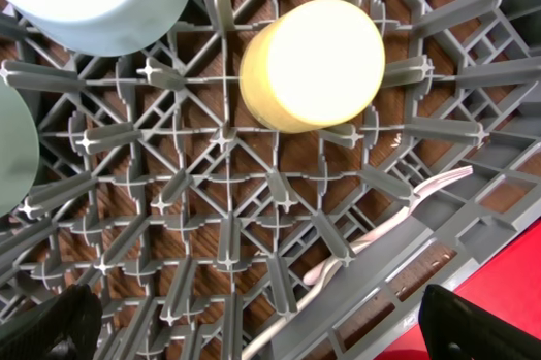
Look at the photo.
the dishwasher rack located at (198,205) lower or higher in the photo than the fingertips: higher
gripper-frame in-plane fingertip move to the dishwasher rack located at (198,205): 5 cm left, 7 cm down
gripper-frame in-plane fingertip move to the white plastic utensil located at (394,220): 11 cm right, 7 cm down
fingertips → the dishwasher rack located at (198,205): 19 cm
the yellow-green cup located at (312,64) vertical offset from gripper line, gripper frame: 5 cm up
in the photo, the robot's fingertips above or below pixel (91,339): above
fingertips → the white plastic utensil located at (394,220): 20 cm
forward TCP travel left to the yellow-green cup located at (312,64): 9 cm
